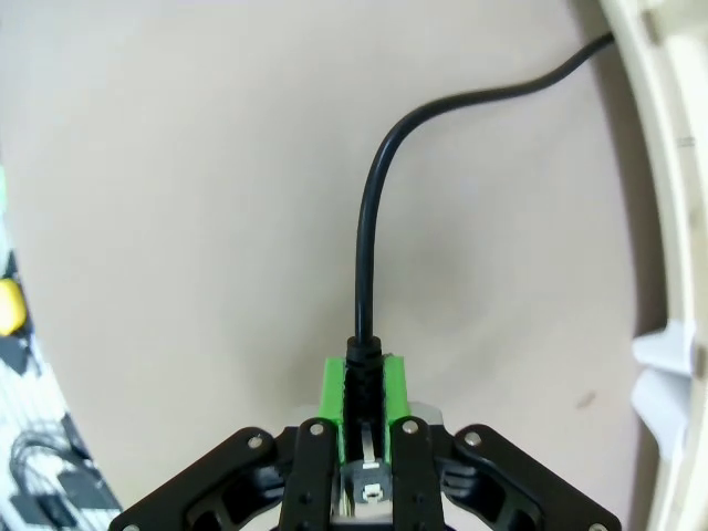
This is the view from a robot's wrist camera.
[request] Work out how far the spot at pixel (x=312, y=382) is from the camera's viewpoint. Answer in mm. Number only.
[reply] 225
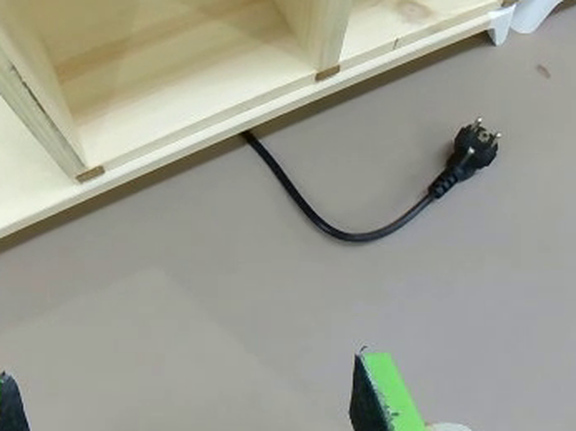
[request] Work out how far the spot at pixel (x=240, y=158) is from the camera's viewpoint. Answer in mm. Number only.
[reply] 489
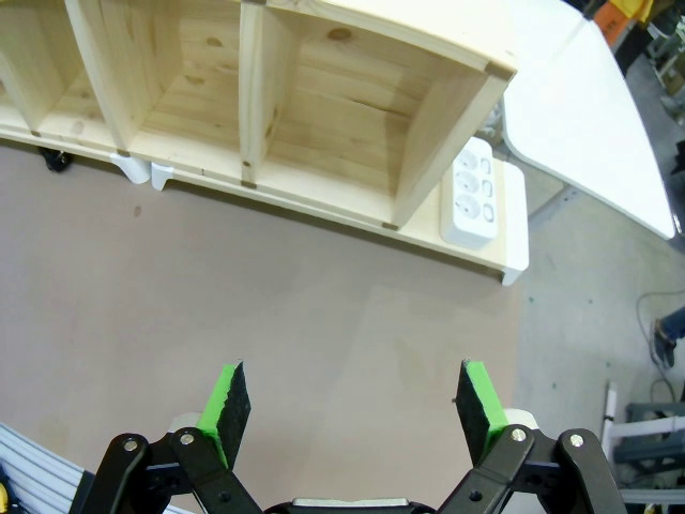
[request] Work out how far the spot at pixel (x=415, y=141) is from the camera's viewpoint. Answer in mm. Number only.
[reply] 469
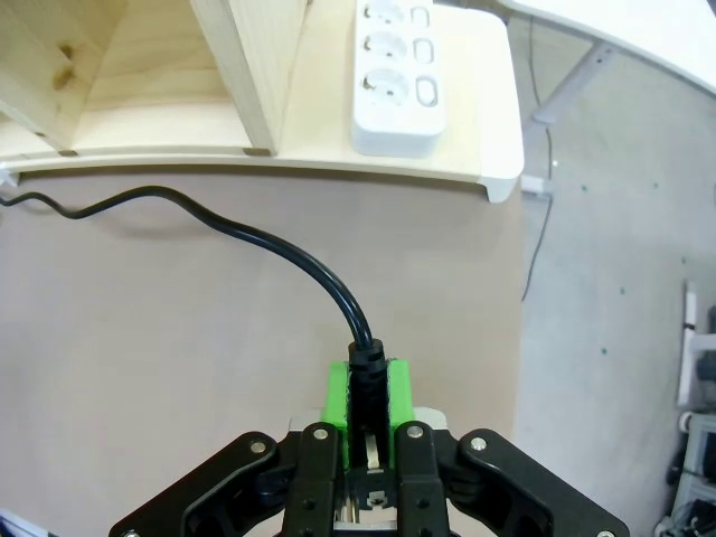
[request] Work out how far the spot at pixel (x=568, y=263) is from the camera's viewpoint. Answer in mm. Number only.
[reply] 1286
